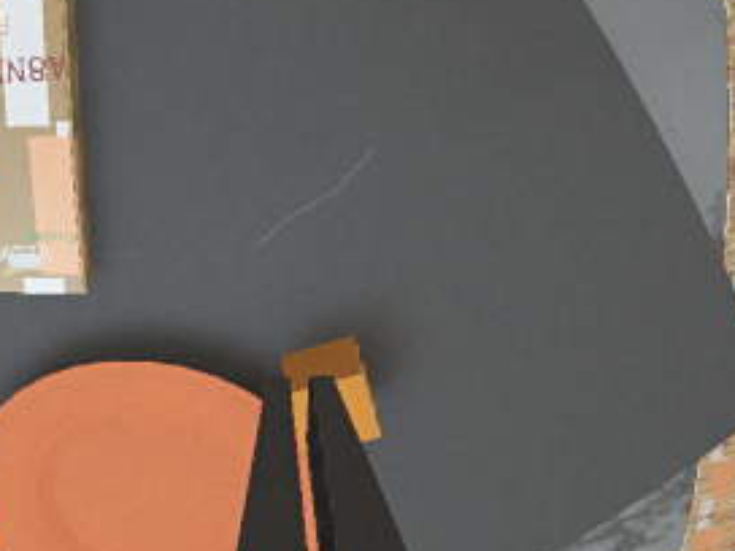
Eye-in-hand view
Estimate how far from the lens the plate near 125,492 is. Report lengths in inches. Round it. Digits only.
11
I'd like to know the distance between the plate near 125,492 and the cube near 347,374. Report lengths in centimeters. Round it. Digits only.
11
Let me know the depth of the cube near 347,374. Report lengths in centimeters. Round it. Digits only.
26
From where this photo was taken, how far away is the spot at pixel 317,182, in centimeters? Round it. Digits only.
25
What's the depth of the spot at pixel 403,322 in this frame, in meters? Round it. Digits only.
0.28
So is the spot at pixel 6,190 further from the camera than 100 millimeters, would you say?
Yes.
